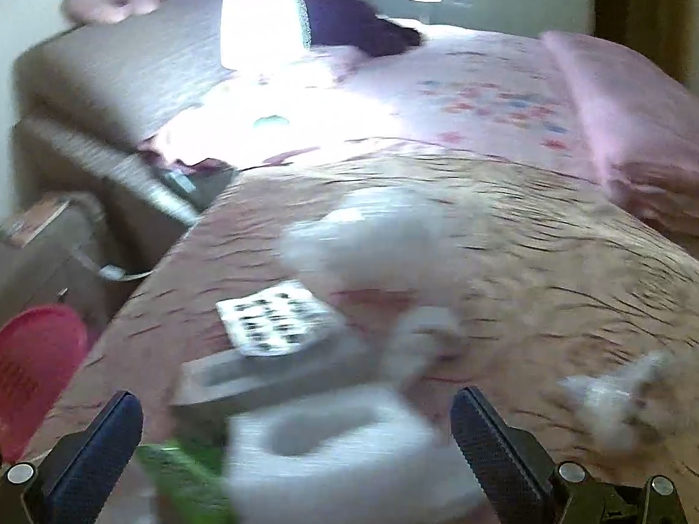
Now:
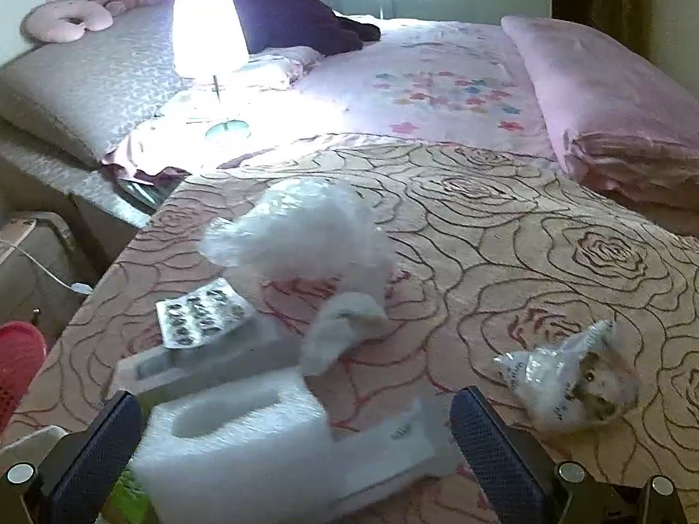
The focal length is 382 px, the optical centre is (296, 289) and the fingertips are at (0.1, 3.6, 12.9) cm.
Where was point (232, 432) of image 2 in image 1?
[330, 450]
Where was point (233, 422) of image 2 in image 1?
[330, 440]
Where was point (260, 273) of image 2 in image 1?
[339, 280]
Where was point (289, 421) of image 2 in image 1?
[394, 441]
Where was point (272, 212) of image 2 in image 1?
[360, 219]
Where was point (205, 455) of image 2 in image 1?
[301, 473]
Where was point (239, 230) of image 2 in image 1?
[322, 234]
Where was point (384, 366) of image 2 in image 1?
[455, 383]
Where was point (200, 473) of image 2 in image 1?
[295, 490]
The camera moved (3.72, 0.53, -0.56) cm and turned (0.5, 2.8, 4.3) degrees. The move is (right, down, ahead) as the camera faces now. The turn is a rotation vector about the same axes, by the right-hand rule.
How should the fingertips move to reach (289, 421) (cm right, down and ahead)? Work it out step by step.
In image 1: (394, 441)
Lens distortion: too large to triangulate
Depth: about 13.9 cm
Right of the camera: about -0.3 cm
Down from the camera: about 5.0 cm
From the fingertips = (right, down, depth) - fingertips = (-0.3, 5.0, 13.9) - (0.1, 3.6, 12.9) = (-0.4, 1.4, 1.0) cm
Between the fingers? maybe
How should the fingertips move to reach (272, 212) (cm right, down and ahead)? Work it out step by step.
In image 1: (360, 219)
Lens distortion: small
With the camera's turn undone = (360, 219) rotated by (-0.5, -2.8, -4.3) degrees = (336, 219)
Parallax in x = 336 - 272 = 64 px
Pixels from centre = 336 - 296 = 40 px
Depth = (focal length * move right - pixels from centre * move ahead) / parallax = (382 * 3.72 - 40 * (-0.56)) / 64 = (1421.04 - (-22.4)) / 64 = 1443.44 / 64 = 22.6 cm
Right of the camera = (x - centre x) * depth / focal length = (272 - 296) * 22.6 / 382 = -1.4 cm
Down from the camera = (y - centre y) * depth / focal length = (212 - 289) * 22.6 / 382 = -4.6 cm
From the fingertips = (right, down, depth) - fingertips = (-1.4, -4.6, 22.6) - (0.1, 3.6, 12.9) = (-1.5, -8.2, 9.7) cm
Between the fingers? no
